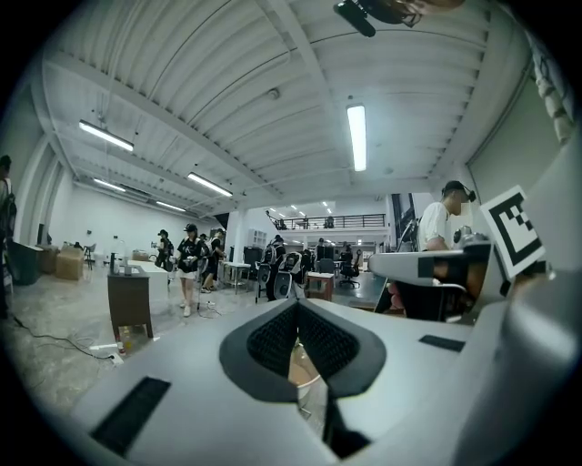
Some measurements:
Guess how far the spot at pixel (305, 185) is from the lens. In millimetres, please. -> 3358
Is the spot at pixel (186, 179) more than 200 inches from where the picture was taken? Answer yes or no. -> No.
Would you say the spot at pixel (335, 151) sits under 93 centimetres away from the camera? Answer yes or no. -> No.
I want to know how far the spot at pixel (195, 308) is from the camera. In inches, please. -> 78.5
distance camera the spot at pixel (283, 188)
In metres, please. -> 3.584
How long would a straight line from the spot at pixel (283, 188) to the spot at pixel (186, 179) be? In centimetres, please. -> 266.2
